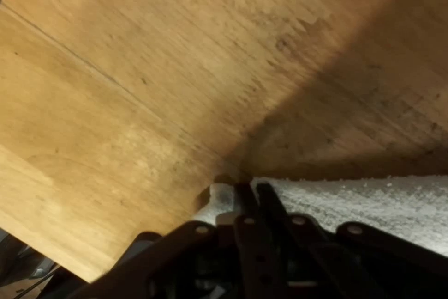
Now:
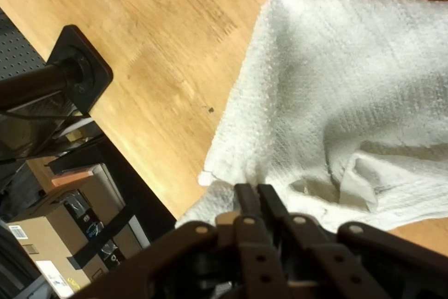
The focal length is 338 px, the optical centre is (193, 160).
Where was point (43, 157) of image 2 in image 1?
[13, 283]
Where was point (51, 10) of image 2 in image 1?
[100, 216]
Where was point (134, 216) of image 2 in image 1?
out of view
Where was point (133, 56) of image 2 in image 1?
hidden
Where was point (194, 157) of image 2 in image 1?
out of view
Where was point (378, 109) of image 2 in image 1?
out of view
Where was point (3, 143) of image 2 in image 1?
out of view
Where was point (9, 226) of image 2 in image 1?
out of view
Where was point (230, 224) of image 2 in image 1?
on the gripper
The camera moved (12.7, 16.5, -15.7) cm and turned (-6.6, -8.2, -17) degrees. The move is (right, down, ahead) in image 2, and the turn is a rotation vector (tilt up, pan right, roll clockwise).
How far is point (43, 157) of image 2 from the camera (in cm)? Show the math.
In image 1: (13, 283)
Lens distortion: small
Without the rotation = (13, 283) rotated by (6.6, 8.2, 17) degrees = (55, 189)
Parallax in y = 189 - 157 = 32 px
Pixels from centre = 189 - 160 = 29 px
Depth = (focal length × move down - pixels from centre × move ahead) / parallax = (338 × 16.5 - 29 × (-15.7)) / 32 = (5577 - (-455.3)) / 32 = 6032.3 / 32 = 188.5 cm
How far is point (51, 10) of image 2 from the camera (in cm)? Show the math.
In image 1: (100, 216)
Lens distortion: small
Without the rotation = (100, 216) rotated by (6.6, 8.2, 17) degrees = (144, 155)
Parallax in y = 155 - 10 = 145 px
Pixels from centre = 155 - 160 = -5 px
Depth = (focal length × move down - pixels from centre × move ahead) / parallax = (338 × 16.5 - (-5) × (-15.7)) / 145 = (5577 - 78.5) / 145 = 5498.5 / 145 = 37.9 cm
